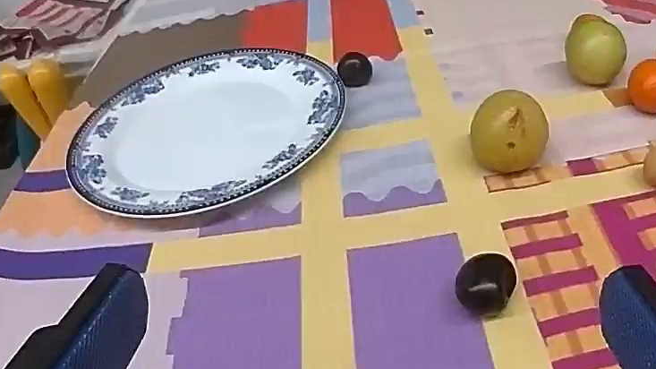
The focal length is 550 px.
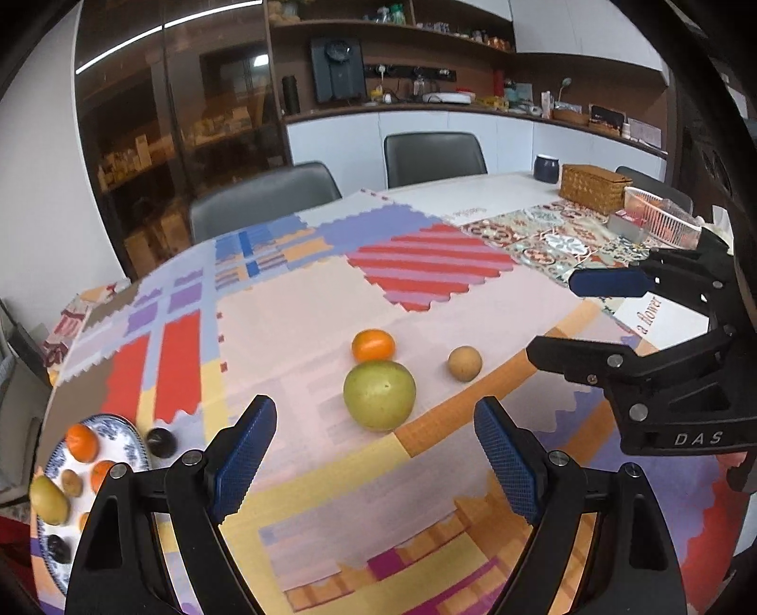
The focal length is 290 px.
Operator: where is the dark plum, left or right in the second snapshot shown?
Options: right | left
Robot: left
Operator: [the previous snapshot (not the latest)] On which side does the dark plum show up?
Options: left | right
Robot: right
